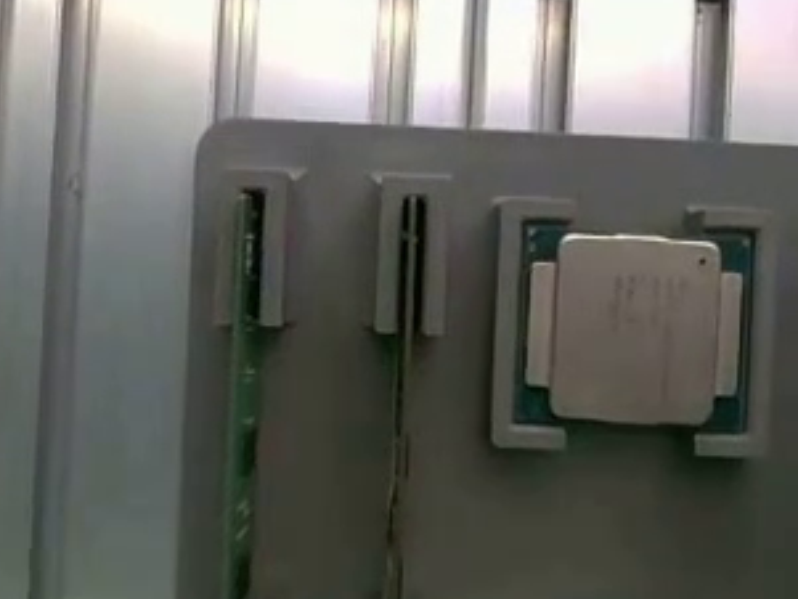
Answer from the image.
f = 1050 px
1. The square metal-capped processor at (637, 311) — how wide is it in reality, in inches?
1.5 inches
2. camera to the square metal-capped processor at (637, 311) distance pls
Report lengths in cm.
24.0 centimetres
